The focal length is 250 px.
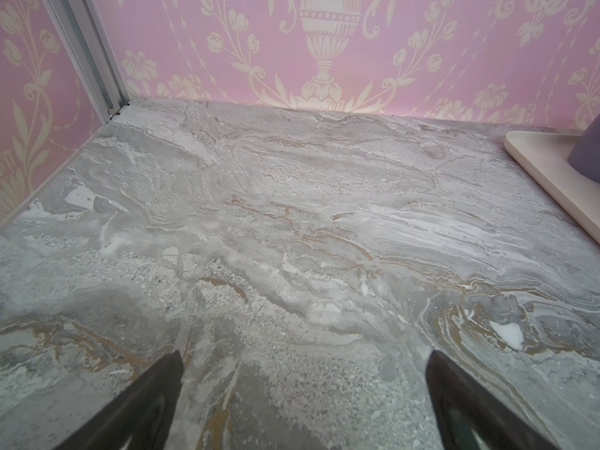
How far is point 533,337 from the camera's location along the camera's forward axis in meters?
0.174

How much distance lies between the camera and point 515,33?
346 millimetres

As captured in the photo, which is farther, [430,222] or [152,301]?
[430,222]

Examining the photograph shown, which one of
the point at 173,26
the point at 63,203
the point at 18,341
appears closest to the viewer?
the point at 18,341

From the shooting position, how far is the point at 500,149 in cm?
34.3

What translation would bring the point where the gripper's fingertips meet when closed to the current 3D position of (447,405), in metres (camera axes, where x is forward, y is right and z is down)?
(-0.013, 0.047, 0.005)

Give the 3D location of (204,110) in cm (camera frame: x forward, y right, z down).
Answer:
(35.5, -13.3, -15.1)

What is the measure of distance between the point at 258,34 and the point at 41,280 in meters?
0.354

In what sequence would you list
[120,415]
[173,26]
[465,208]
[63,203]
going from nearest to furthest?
[120,415]
[63,203]
[465,208]
[173,26]

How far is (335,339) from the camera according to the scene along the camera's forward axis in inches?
6.47

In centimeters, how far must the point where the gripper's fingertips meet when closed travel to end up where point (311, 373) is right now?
6.5

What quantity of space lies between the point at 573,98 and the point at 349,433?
0.588 meters

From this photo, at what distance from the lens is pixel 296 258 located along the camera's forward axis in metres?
0.203

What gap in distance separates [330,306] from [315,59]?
1.122 feet

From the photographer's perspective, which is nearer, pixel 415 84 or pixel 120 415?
pixel 120 415

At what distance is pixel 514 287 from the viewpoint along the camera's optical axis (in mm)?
199

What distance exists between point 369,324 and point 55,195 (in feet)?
0.938

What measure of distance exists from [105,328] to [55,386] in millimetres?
31

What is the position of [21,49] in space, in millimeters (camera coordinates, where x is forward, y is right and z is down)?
(275, -301, -178)

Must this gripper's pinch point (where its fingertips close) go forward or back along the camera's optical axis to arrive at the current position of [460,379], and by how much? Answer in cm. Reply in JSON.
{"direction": "back", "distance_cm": 1.9}

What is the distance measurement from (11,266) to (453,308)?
1.038ft

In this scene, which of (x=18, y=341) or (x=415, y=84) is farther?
(x=415, y=84)

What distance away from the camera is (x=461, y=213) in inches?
9.86

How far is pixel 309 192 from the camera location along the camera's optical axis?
25.7 cm

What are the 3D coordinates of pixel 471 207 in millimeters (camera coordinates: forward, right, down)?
(258, 177, -17)

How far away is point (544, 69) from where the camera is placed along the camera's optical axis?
14.82 inches

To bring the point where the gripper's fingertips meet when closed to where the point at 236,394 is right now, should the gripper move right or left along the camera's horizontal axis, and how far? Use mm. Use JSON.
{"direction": "left", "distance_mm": 36}
